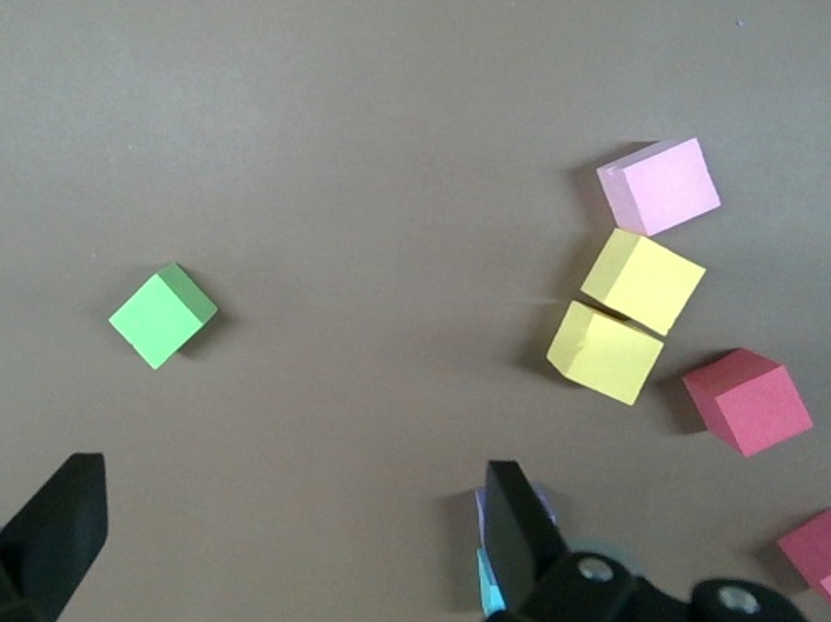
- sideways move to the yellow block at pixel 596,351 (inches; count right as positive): 8.8
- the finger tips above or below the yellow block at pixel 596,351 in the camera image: below
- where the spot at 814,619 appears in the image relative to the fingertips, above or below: below
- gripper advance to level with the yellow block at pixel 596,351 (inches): 14.4
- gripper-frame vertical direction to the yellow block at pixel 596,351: down
